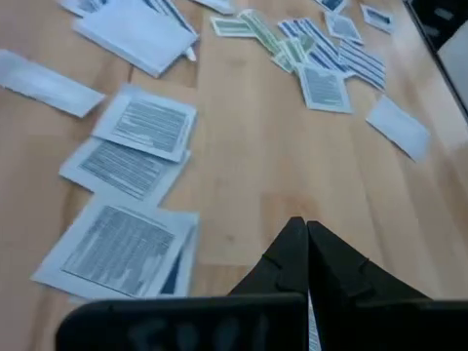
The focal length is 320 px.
Left or right of the gripper: the blue-striped white packet @ (368, 67)? Looks like right.
How much does the wrist need to advance for the fingertips to be even with the blue-striped white packet @ (368, 67)? Measure in inches. 10.6 inches from the fingertips.
Does the robot need to move its hand up or down, as its camera sees things, to point at the blue-striped white packet @ (368, 67)? Go up to aim at the blue-striped white packet @ (368, 67).
